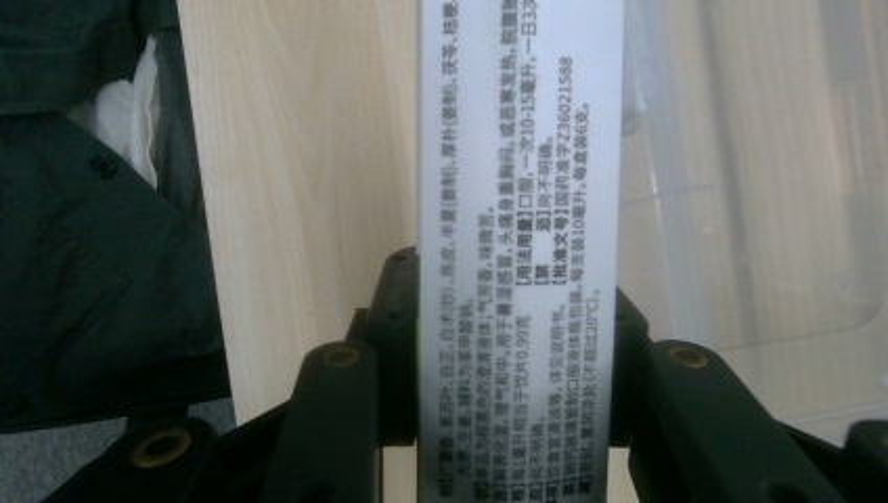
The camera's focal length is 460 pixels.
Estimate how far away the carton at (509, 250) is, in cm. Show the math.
True size ≈ 3.1 cm
Endpoints: (417, 250), (616, 252)
Size in the image = √((616 - 417)² + (252 - 250)²) = 199 px
Depth = focal length × true size / size in the image = 460 × 3.1 / 199 = 7.2 cm
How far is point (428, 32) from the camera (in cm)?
6.5
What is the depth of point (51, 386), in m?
0.338
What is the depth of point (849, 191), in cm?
27.5
